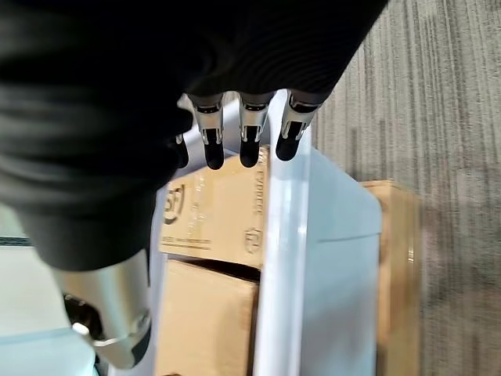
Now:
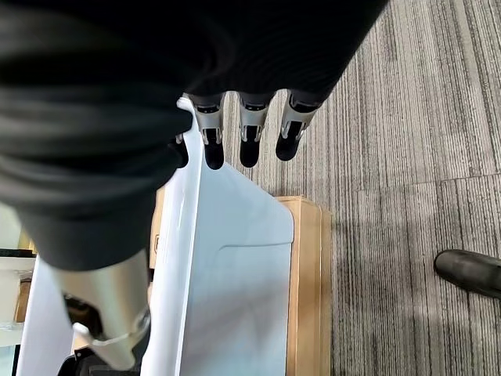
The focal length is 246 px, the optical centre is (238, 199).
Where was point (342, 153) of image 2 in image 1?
[433, 126]
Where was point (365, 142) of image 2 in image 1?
[464, 111]
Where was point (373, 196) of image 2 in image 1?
[477, 174]
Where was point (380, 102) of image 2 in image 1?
[481, 61]
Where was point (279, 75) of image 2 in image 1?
on the gripper
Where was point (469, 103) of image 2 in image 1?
out of view
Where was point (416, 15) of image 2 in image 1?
out of view
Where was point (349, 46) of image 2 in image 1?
on the gripper
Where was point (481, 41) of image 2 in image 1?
out of view
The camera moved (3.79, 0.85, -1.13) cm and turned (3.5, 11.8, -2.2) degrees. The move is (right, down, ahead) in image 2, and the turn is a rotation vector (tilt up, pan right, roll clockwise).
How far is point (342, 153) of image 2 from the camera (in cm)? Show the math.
Match in image 1: (433, 126)
Lens distortion: small
Corrected for the turn = (433, 126) rotated by (-3.5, -11.8, 2.2) degrees = (361, 156)
Shift in x = 361 - 342 = 19 px
Pixels from centre = 361 - 238 = 123 px
Depth = (focal length · move right - pixels from centre · move ahead) / shift = (246 · 3.79 - 123 · (-1.13)) / 19 = (932.34 - (-138.99)) / 19 = 1071.33 / 19 = 56.4 cm
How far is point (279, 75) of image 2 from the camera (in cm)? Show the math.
Match in image 1: it moves with the camera, so can't triangulate
Depth by eye ≈ 7.3 cm
